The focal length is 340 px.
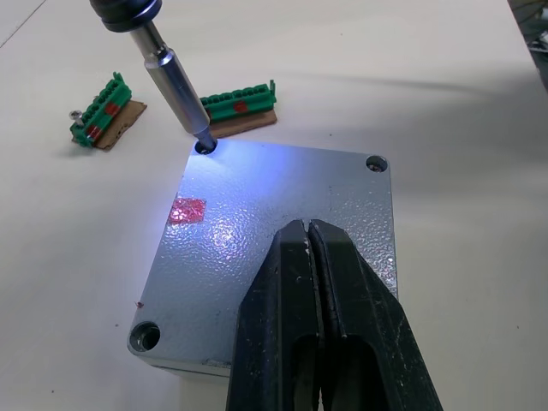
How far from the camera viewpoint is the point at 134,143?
20.4 centimetres

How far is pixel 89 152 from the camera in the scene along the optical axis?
201 mm

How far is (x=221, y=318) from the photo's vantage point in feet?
0.294

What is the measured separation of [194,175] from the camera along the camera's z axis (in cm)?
11.8

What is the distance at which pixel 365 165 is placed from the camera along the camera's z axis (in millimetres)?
119

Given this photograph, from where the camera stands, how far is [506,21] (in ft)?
0.904

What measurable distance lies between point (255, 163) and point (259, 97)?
3.77 inches

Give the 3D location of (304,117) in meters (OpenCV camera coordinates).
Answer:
(0.019, -0.054, 0.210)

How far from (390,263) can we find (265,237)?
0.038m

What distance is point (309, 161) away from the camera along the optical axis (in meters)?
0.122

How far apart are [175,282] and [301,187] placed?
0.166ft

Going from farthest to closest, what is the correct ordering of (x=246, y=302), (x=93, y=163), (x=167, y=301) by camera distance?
(x=93, y=163)
(x=167, y=301)
(x=246, y=302)

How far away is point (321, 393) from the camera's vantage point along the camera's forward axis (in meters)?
0.065

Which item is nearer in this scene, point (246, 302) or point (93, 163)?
point (246, 302)

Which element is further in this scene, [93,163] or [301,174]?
[93,163]

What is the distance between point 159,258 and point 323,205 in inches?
2.14

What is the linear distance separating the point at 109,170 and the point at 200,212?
0.112m

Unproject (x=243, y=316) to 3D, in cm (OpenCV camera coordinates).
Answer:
(-0.6, 2.1, 6.4)

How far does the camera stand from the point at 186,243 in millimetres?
104

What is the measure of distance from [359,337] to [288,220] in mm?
53

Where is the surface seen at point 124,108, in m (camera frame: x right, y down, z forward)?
(-0.096, -0.062, 0.216)

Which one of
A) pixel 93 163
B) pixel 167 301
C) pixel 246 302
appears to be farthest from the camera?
pixel 93 163

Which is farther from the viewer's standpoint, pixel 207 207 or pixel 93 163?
pixel 93 163
